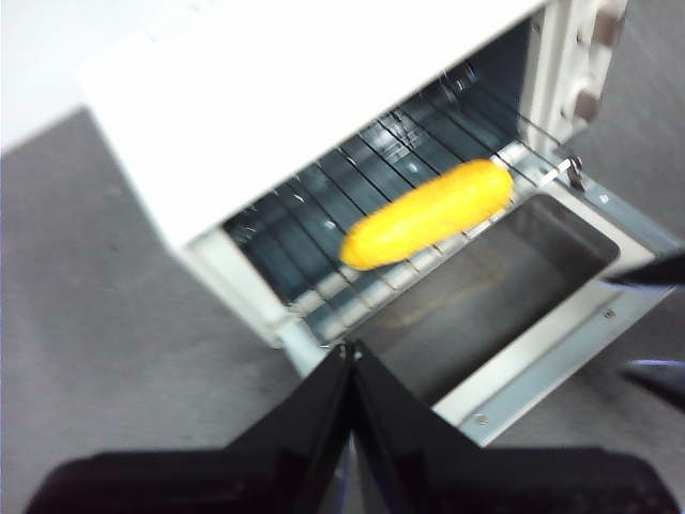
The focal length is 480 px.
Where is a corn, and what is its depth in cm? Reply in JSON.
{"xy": [460, 198], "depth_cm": 36.9}
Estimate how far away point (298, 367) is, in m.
0.39
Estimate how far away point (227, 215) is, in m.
0.27
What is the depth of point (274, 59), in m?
0.32
